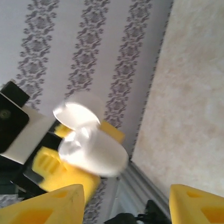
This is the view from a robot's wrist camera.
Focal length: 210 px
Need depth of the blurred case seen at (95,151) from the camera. Roughly 110 mm.
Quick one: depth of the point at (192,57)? I'd estimate 485 mm.
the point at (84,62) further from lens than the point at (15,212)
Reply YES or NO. YES
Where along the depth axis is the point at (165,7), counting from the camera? The depth is 664 mm.
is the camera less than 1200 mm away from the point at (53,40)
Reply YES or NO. YES
